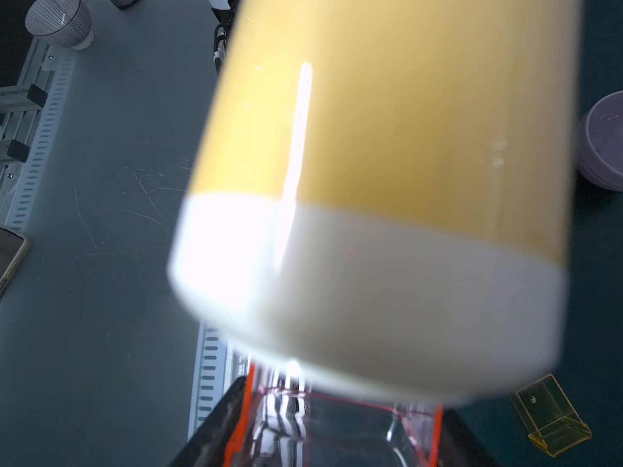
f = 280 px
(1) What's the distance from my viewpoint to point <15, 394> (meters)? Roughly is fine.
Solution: 0.41 meters
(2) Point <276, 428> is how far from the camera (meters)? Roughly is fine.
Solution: 0.09 meters
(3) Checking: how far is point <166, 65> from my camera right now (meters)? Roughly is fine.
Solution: 0.55 meters
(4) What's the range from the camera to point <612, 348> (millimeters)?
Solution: 301 millimeters
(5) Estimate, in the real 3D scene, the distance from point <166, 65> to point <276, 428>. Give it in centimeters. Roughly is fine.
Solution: 64 centimeters
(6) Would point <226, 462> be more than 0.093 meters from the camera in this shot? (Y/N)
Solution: N
